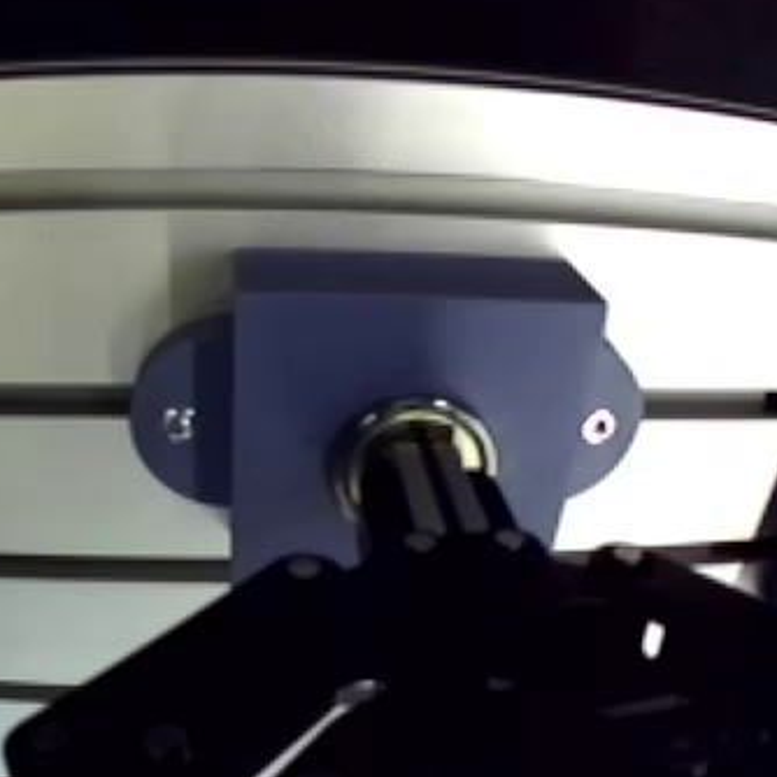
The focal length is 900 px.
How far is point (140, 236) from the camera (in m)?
0.185
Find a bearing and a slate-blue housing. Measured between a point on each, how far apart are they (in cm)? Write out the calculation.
Bearing: pixel (419, 412), depth ≈ 17.4 cm
Slate-blue housing: pixel (308, 366), depth ≈ 17.3 cm
Difference across the image ≈ 2.4 cm
Depth difference = 17.4 - 17.3 = 0.1 cm
Distance = √(difference across the image² + depth difference²) = √(2.4² + 0.1²) = 2.4 cm
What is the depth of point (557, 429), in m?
0.181
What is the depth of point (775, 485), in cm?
22.3
